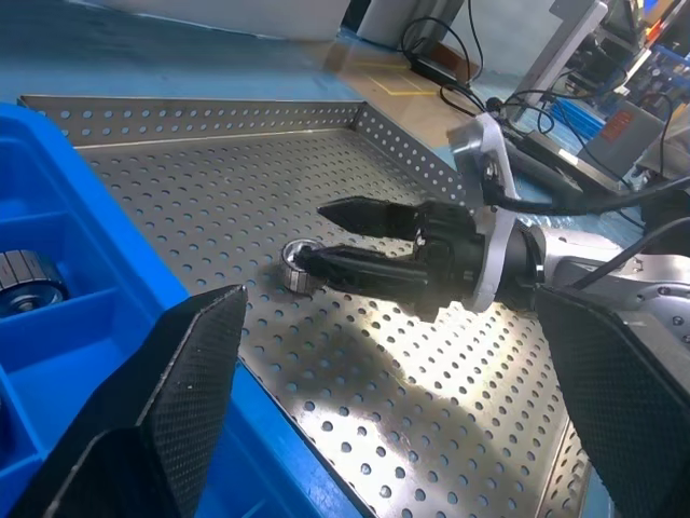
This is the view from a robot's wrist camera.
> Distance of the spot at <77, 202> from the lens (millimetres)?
Depth: 196 millimetres.
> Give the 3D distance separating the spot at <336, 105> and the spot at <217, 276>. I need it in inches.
Around 13.0 inches.
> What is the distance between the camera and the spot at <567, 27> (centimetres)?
The depth is 83.6 centimetres.
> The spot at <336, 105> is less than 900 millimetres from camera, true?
Yep
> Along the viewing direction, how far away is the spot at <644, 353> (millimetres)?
Depth: 67 millimetres.
